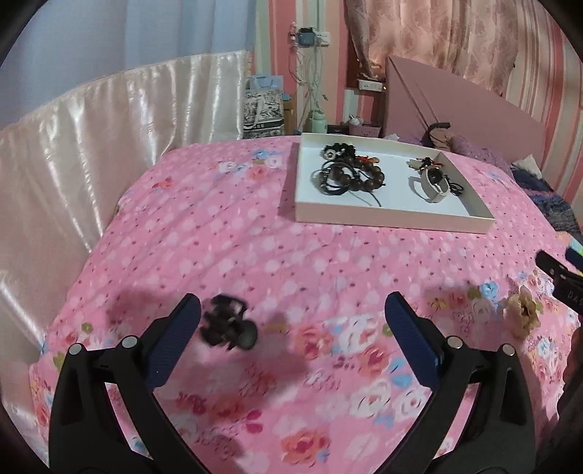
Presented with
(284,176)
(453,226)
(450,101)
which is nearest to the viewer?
(453,226)

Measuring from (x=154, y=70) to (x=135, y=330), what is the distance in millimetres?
535

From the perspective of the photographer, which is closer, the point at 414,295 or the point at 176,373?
the point at 176,373

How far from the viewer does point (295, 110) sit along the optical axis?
1.326m

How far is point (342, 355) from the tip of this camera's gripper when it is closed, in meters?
0.106

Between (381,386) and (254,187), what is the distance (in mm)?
322

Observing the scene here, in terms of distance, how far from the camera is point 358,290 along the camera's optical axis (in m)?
0.235

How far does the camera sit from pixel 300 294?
0.234 meters

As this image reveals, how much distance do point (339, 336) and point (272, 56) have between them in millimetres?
1549

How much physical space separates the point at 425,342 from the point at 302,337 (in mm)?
151

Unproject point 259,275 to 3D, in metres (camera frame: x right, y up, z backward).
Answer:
(-0.035, -0.047, -0.250)

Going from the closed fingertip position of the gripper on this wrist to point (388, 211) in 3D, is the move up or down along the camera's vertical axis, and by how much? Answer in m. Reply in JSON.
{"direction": "up", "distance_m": 0.066}

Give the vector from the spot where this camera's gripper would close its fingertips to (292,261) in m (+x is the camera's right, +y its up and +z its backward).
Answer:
(0.002, 0.002, -0.133)

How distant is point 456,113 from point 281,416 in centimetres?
181.0

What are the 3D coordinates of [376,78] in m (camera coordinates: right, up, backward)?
(0.551, 0.992, -1.118)

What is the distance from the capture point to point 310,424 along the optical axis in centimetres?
13.8

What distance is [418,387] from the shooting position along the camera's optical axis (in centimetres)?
15.0

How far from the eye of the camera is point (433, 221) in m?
0.289

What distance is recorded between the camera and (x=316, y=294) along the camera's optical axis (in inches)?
9.16

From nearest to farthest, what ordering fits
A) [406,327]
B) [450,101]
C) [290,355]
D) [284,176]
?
[406,327] < [290,355] < [284,176] < [450,101]

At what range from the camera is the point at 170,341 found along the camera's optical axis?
0.238 feet

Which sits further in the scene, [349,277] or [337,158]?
[337,158]

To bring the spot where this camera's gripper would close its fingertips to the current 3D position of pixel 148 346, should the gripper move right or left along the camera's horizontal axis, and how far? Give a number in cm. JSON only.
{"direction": "left", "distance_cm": 5.1}

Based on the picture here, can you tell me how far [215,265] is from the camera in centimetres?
25.5

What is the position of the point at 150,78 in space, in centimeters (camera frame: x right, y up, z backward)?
(-32.6, 36.0, -35.0)

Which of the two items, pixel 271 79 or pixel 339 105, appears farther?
pixel 339 105

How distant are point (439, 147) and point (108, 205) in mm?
1585
